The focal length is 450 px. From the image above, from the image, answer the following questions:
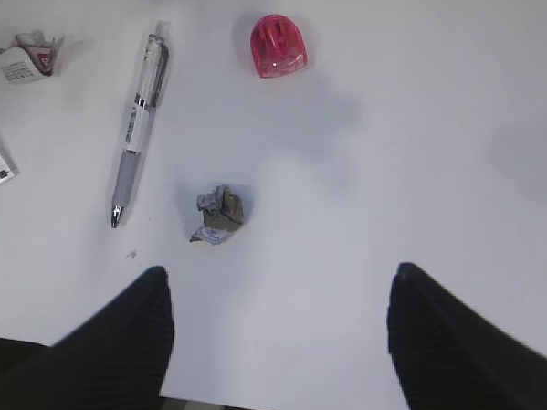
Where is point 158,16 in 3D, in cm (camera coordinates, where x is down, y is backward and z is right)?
(-13.7, -32.3, -8.4)

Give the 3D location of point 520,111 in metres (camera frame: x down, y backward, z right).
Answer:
(-0.067, -0.321, 0.178)

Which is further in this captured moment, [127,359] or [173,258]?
[173,258]

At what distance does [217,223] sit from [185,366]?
112 millimetres

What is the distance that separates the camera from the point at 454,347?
8.3cm

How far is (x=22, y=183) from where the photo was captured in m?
0.329

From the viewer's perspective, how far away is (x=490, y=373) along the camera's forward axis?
7.1 centimetres

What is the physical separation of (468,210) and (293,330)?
153 mm

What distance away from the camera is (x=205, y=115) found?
1.067ft

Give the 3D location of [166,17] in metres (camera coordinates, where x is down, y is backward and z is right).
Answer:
(-0.136, -0.323, -0.078)

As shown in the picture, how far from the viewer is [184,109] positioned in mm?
326

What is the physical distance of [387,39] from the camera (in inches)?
12.64

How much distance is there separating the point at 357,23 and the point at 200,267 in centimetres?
21.1

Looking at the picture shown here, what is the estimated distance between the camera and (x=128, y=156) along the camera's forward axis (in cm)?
31.7

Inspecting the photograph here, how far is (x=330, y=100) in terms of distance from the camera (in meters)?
0.323

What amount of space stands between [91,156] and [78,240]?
62 mm

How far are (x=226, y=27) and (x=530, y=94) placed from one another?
0.226m

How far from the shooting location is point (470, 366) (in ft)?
0.248

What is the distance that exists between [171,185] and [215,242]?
0.172ft

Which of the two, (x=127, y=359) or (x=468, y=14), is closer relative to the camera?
(x=127, y=359)

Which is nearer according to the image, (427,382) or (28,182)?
(427,382)
